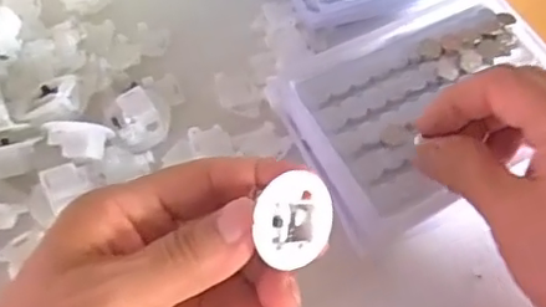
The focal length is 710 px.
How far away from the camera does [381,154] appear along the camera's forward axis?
0.324 meters

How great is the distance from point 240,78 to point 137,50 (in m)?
0.059

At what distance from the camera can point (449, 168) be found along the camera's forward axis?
0.279 m

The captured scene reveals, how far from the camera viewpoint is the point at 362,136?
1.086ft

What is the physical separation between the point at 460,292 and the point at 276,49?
16.4cm

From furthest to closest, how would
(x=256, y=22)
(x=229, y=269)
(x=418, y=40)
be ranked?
(x=256, y=22), (x=418, y=40), (x=229, y=269)

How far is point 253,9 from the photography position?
414 mm

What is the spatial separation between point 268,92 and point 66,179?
10.8cm

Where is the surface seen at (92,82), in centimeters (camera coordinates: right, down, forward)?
(-9.2, -3.7, 37.9)

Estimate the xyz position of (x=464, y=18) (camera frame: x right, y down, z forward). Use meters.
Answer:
(0.100, -0.070, 0.364)

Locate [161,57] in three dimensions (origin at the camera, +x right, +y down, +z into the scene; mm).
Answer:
(-60, -52, 394)

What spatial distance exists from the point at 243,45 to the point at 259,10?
0.028 metres

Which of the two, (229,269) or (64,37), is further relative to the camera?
(64,37)

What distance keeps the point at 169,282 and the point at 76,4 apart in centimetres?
23.3

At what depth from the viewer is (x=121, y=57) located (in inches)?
15.37

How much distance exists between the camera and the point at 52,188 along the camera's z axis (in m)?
0.331

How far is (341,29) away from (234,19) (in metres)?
0.061

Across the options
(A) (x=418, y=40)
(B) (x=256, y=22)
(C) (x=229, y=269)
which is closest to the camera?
(C) (x=229, y=269)

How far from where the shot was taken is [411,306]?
31.8 cm

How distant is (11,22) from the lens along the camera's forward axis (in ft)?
1.255

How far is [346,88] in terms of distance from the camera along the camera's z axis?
0.343 metres

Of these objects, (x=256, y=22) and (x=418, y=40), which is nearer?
(x=418, y=40)

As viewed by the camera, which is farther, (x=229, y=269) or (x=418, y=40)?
(x=418, y=40)
